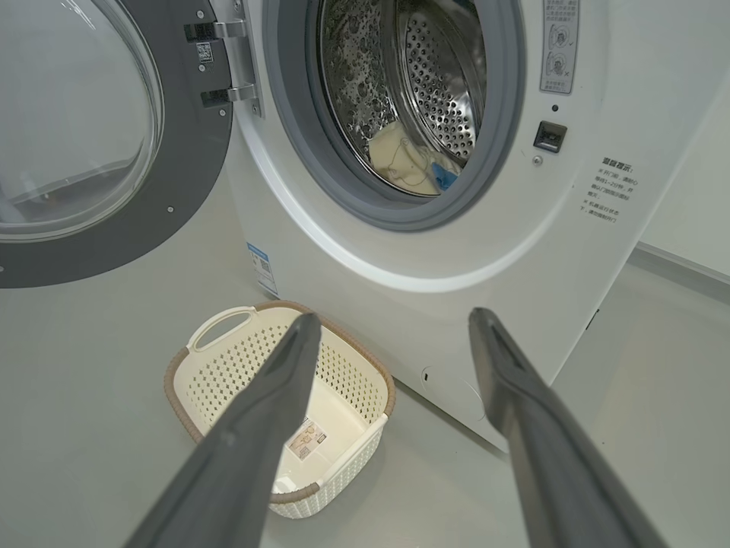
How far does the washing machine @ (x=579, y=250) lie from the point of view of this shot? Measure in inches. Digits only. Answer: 12.1
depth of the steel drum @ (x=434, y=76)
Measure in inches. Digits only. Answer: 24.6
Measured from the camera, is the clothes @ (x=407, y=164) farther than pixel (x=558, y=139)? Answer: Yes
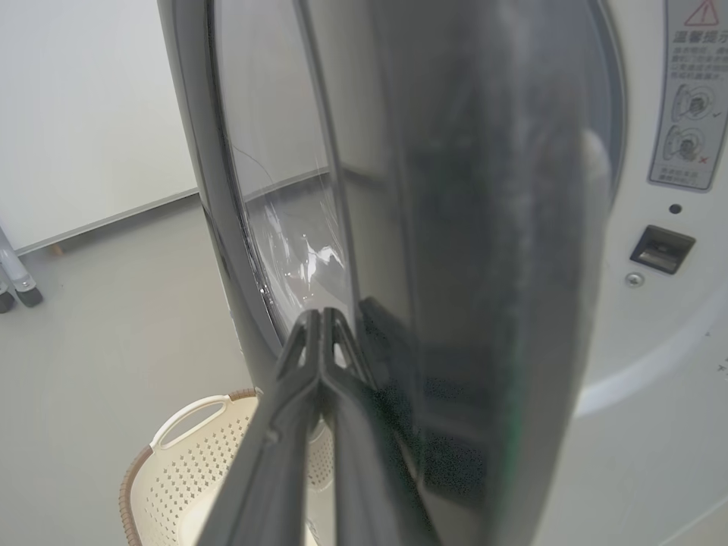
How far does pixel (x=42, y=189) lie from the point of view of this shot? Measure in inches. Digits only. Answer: 34.7
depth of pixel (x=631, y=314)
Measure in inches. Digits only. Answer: 9.0
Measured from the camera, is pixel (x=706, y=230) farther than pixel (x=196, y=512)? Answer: No
